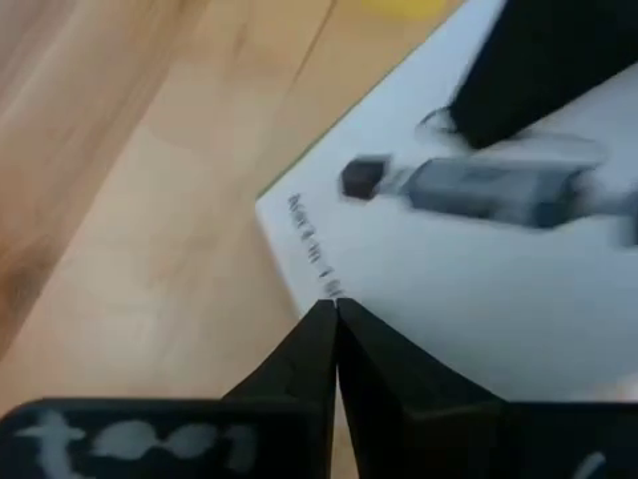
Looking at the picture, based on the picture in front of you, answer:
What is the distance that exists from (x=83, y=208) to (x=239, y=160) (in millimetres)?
55

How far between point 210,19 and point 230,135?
0.05 m

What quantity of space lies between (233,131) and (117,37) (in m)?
0.06

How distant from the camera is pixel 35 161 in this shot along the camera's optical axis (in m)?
0.14

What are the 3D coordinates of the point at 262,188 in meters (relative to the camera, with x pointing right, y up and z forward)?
(-0.020, 0.018, 0.150)

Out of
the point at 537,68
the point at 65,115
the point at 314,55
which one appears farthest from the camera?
the point at 314,55

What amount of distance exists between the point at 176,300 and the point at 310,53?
0.348 ft

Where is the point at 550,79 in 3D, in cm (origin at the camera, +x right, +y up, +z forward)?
(4.5, 3.1, 8.5)

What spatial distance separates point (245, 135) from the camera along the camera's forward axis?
15.5 cm

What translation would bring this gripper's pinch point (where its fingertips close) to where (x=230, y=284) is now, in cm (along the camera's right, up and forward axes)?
(-3.4, 0.6, 2.9)

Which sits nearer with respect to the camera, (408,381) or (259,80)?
(408,381)

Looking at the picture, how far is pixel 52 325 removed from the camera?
0.13m

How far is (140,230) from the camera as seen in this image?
0.14 m

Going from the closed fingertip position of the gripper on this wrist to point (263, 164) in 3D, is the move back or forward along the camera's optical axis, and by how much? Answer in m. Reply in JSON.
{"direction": "forward", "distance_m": 0.043}

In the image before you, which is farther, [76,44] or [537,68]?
[76,44]

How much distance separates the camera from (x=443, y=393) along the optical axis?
0.06 meters

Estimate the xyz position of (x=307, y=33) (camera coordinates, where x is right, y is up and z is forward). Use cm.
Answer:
(-0.5, 8.1, 17.1)

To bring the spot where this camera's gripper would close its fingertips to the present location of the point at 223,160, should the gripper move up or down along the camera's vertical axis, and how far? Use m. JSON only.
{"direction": "up", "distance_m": 0.048}

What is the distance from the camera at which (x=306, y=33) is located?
171mm

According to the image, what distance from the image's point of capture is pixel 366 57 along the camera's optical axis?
171 millimetres

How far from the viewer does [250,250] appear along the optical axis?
0.14 meters

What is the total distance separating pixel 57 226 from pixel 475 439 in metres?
0.14

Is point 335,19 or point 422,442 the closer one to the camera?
point 422,442

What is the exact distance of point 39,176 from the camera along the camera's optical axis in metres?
0.14

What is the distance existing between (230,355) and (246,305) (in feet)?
0.05

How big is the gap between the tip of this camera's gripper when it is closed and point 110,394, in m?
0.07

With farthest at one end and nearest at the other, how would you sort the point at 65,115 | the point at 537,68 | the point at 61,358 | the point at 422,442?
the point at 65,115, the point at 61,358, the point at 537,68, the point at 422,442
